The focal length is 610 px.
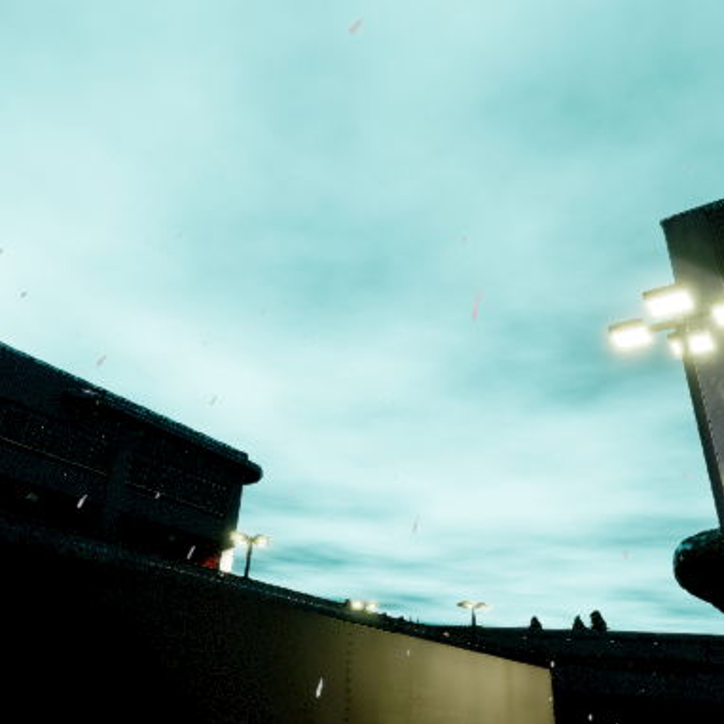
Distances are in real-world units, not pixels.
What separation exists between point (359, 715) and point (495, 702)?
14.5 feet

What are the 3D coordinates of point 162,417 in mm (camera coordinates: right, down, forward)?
(-11265, 3139, 32439)

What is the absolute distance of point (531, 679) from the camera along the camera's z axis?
44.1ft

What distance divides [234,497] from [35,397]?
13166 millimetres

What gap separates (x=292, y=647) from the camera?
7.87 m

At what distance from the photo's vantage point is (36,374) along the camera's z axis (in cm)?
2703

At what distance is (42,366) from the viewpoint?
2736 centimetres

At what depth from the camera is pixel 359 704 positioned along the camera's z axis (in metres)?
8.69

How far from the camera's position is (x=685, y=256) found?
17.1 metres

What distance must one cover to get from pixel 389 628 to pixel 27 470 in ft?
73.0

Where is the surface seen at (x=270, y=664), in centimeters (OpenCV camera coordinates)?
(-120, 378, 748)

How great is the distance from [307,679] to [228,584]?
1.89 metres

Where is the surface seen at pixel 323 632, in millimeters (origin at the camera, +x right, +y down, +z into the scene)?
(-603, 3764, 8418)

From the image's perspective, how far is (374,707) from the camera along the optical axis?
8942 mm

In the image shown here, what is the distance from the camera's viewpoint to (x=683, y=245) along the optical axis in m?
17.2

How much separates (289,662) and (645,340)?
9.73 meters

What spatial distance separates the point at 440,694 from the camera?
34.3 feet
